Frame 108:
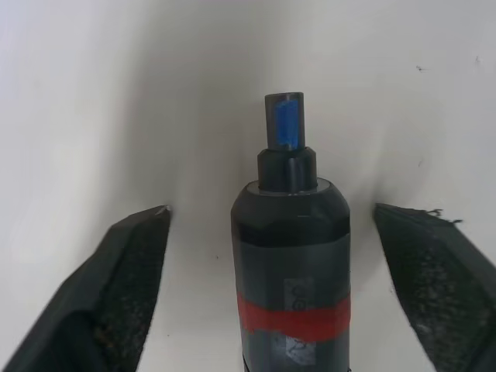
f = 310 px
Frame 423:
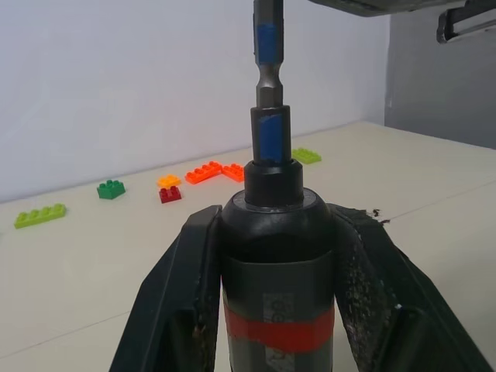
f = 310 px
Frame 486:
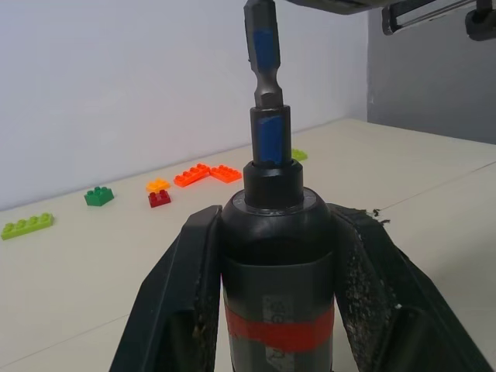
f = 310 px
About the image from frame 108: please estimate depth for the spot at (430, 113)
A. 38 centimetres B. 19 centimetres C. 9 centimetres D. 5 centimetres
C.
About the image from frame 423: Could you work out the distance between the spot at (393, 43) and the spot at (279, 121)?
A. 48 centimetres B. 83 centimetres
B.
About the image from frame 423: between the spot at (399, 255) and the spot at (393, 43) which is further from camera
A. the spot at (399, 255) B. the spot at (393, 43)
B.
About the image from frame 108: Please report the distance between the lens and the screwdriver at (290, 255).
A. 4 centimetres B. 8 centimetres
B.
